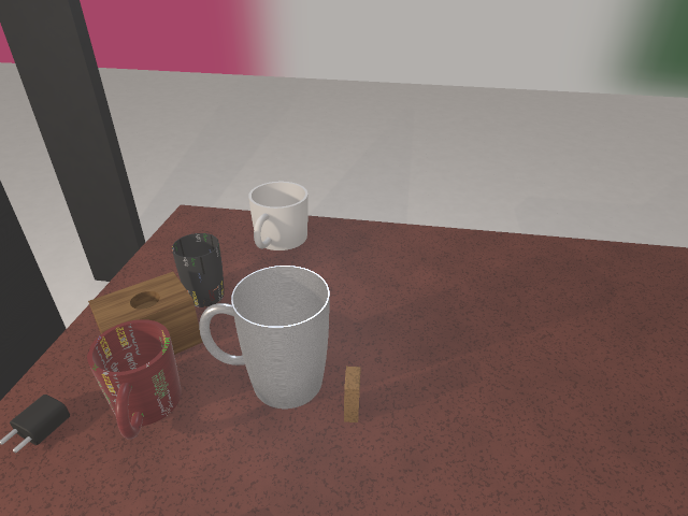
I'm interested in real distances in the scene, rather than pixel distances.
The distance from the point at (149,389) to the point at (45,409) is 4.2 in.
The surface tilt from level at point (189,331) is 90 deg.
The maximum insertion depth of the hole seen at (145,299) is 0.6 in.
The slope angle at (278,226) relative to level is 87 deg.
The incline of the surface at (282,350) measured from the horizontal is 88 deg.
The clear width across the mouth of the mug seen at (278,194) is 3.2 in.
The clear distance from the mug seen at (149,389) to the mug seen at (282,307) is 1.1 in.
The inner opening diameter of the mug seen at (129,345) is 2.5 in.
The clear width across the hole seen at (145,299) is 1.2 in.
